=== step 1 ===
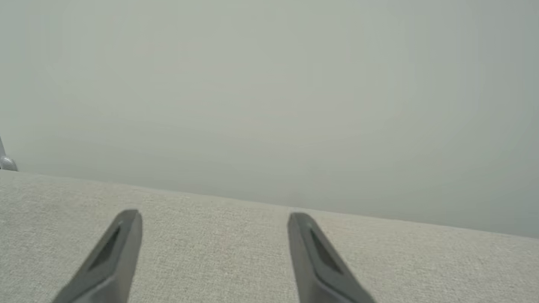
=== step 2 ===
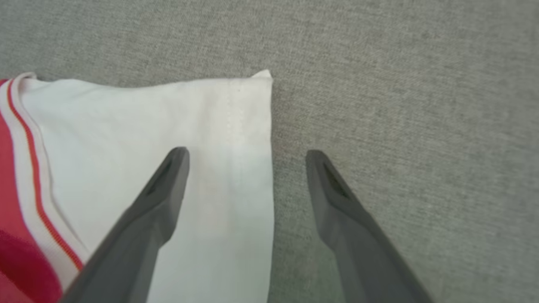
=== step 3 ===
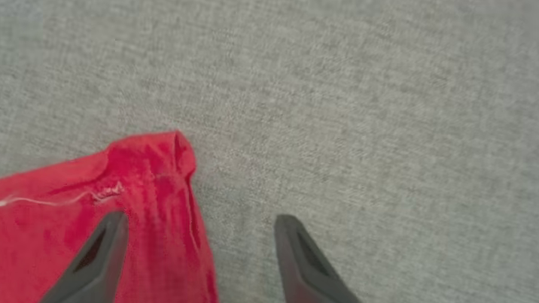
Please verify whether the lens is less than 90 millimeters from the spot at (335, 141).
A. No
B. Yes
A.
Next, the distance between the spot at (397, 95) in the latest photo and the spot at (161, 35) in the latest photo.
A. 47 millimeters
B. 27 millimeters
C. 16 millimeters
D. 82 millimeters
D.
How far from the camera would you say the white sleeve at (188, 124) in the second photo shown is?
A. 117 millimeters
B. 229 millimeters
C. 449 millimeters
A.
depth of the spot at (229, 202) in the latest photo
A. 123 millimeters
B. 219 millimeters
A.
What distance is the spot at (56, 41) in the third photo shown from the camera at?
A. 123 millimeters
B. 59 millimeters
A.
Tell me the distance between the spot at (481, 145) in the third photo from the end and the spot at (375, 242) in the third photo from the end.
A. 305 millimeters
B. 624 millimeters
A.
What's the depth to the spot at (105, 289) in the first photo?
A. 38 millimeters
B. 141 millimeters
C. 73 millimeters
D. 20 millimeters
C.
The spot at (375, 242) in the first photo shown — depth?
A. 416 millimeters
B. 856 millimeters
A.
